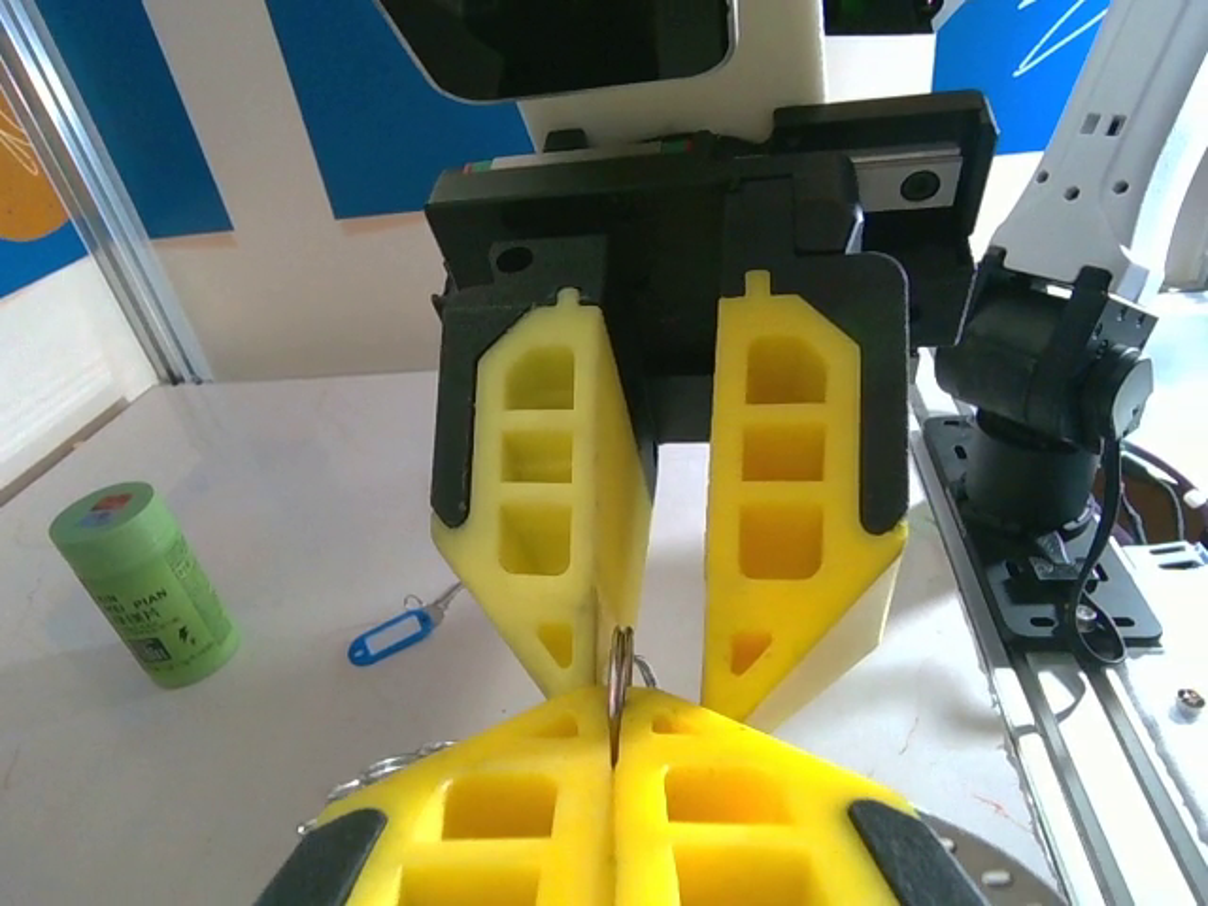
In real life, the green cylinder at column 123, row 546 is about 12 centimeters long.
